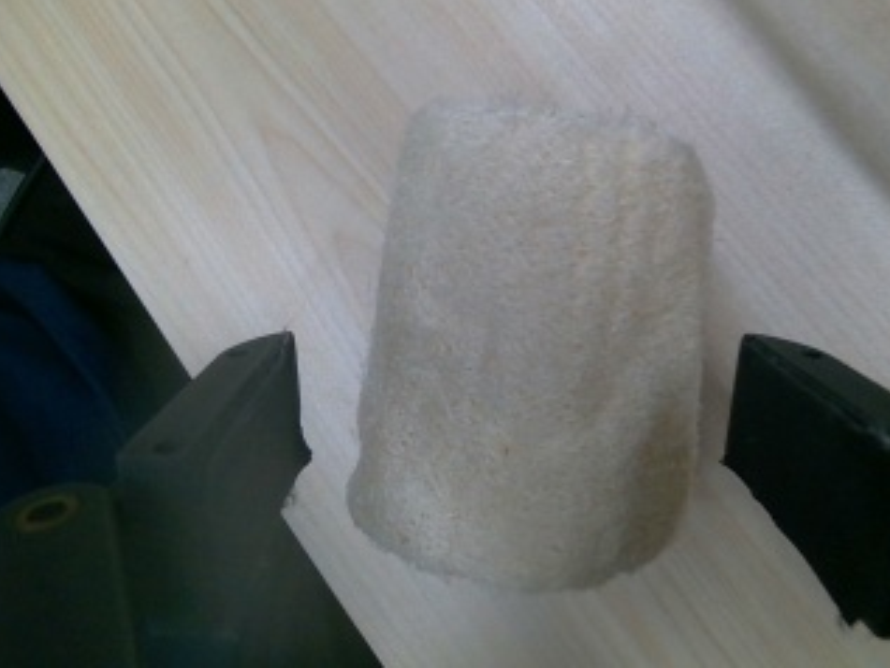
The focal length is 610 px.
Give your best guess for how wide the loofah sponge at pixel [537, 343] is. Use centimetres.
5.9

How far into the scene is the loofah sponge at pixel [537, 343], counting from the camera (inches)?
3.8

